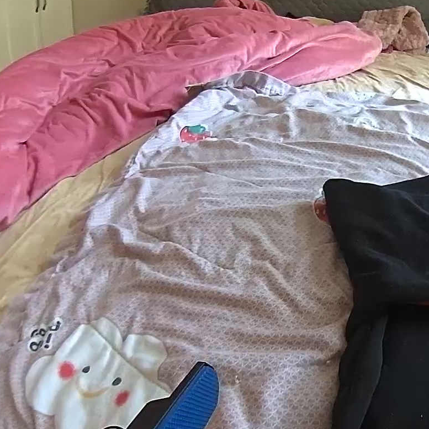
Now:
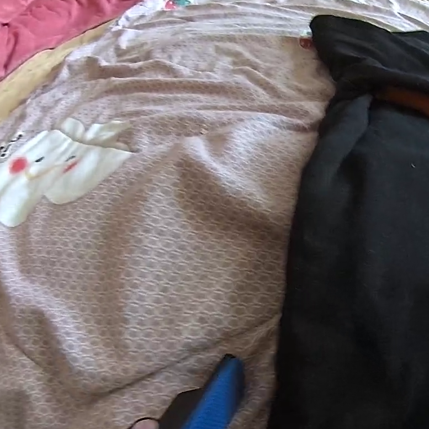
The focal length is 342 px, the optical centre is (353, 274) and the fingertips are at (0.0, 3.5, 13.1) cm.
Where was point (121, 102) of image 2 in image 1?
[151, 306]
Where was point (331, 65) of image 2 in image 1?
[347, 259]
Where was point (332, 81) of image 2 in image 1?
[349, 281]
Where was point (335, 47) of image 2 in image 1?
[350, 239]
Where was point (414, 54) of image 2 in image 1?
[427, 228]
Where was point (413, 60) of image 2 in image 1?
[426, 238]
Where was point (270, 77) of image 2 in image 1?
[289, 280]
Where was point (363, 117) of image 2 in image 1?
[377, 362]
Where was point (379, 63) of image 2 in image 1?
[392, 265]
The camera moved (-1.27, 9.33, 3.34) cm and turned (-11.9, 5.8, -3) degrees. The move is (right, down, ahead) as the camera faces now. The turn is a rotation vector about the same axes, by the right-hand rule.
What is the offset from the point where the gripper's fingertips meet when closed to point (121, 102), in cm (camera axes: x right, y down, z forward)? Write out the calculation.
Same point in image 1: (151, 306)
Lens distortion: too large to triangulate
Estimated depth ≈ 17.8 cm
Right of the camera ≈ -16.5 cm
Down from the camera ≈ -12.2 cm
Offset = (right, down, depth) - fingertips = (-16.5, -12.2, 17.8) - (0.0, 3.5, 13.1) = (-16.5, -15.7, 4.7) cm
Between the fingers? no
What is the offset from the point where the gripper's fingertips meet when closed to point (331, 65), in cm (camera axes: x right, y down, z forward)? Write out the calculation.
Same point in image 1: (347, 259)
Lens distortion: too large to triangulate
Estimated depth ≈ 22.5 cm
Right of the camera ≈ -1.7 cm
Down from the camera ≈ -15.9 cm
Offset = (right, down, depth) - fingertips = (-1.7, -15.9, 22.5) - (0.0, 3.5, 13.1) = (-1.7, -19.4, 9.4) cm
Between the fingers? no
